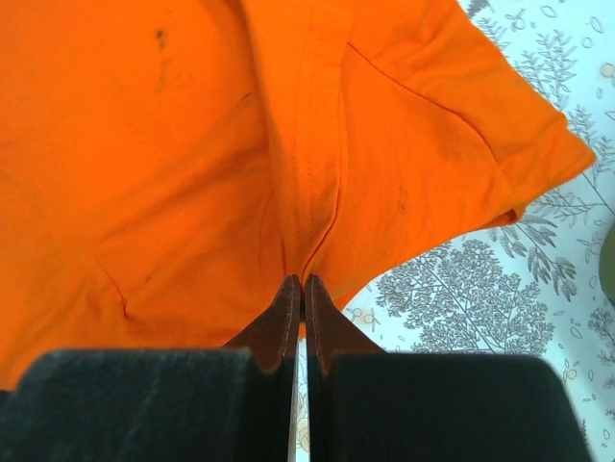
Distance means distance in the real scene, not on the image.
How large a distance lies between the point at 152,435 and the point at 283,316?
0.070m

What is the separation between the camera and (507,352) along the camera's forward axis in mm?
282

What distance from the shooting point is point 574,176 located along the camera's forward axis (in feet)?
0.770

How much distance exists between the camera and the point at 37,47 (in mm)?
231

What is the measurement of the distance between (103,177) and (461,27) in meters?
0.244

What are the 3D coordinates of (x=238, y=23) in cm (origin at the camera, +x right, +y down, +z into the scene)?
(-4.3, -13.0, 23.0)

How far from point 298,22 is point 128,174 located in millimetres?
143

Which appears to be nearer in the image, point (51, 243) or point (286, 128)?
point (286, 128)

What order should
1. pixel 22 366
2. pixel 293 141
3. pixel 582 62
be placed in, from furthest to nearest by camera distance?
1. pixel 22 366
2. pixel 582 62
3. pixel 293 141

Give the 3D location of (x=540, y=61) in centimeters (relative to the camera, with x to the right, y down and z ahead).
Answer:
(14.8, -11.1, 23.8)

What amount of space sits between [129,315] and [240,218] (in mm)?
101

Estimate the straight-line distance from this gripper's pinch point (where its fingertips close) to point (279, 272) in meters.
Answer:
0.107

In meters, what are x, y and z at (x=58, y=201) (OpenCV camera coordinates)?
(-0.165, -0.022, 0.247)

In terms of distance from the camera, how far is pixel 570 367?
0.274 meters

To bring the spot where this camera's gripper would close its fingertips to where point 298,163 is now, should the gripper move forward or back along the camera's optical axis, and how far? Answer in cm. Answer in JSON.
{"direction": "forward", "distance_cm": 6.8}

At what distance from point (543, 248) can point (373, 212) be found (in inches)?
5.00

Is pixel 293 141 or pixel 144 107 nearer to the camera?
pixel 293 141

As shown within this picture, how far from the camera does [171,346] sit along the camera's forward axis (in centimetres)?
25.8

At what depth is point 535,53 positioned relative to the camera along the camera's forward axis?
0.777ft

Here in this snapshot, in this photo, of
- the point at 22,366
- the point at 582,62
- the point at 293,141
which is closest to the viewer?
the point at 293,141

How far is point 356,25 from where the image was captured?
0.228m

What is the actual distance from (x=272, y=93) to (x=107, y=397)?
0.689 ft

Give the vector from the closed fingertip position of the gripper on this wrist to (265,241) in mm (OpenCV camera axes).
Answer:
(-27, -15, 103)

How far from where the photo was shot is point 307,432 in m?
0.062

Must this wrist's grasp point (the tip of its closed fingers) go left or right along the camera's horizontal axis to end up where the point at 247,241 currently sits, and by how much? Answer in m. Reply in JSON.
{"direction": "left", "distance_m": 0.039}

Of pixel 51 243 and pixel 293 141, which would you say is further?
pixel 51 243

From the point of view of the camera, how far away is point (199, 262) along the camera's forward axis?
253 millimetres
